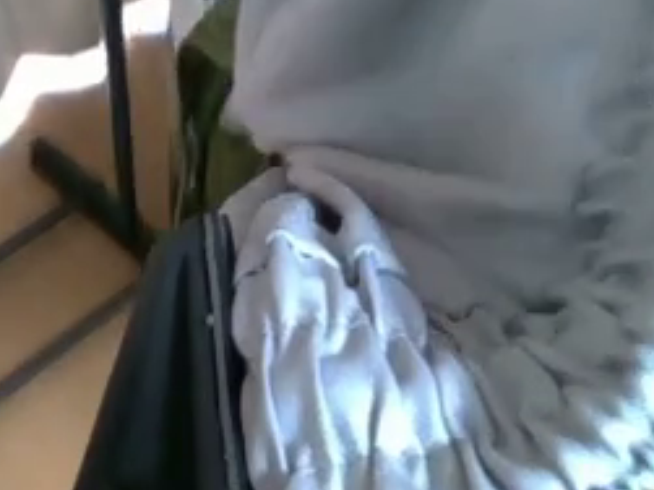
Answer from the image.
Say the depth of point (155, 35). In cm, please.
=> Point (155, 35) sits about 128.4 cm away.
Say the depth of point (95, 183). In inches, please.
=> Somewhere near 42.5 in.
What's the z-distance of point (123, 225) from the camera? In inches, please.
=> It's about 40.9 in away.
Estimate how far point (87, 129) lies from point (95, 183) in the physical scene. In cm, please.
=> About 11.2 cm.
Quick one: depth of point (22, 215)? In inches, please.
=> Point (22, 215) sits about 42.1 in away.
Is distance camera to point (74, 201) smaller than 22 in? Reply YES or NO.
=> NO
